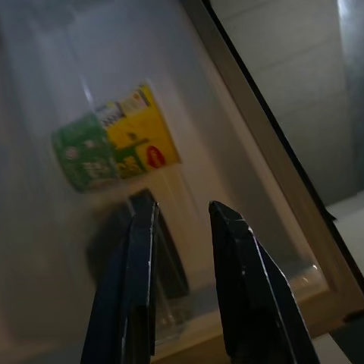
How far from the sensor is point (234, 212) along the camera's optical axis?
95 millimetres

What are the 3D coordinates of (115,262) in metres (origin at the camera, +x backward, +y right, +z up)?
(-0.076, -0.017, -0.020)

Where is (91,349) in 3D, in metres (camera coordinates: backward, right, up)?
(-0.061, -0.019, -0.034)

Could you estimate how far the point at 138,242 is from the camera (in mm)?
81

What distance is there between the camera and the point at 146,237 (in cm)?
8.3

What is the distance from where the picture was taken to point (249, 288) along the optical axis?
0.230 feet

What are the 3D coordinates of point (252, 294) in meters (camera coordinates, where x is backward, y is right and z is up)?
(-0.069, 0.016, -0.025)

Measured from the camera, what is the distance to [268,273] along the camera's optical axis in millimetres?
75

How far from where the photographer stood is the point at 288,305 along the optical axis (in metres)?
0.069

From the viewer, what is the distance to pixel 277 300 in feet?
0.228

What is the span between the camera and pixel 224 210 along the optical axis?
9.7cm

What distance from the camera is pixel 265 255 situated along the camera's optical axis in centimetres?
7.9
